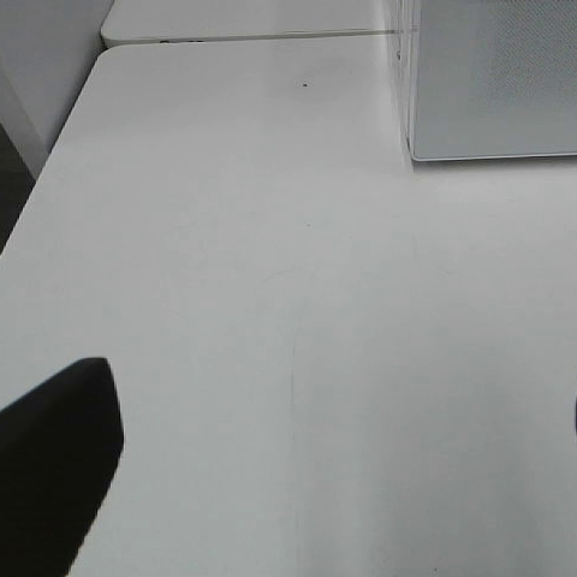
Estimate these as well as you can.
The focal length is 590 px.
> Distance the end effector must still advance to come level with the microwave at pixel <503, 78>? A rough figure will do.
39 centimetres or so.
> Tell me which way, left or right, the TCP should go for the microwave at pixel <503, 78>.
Right, I think.
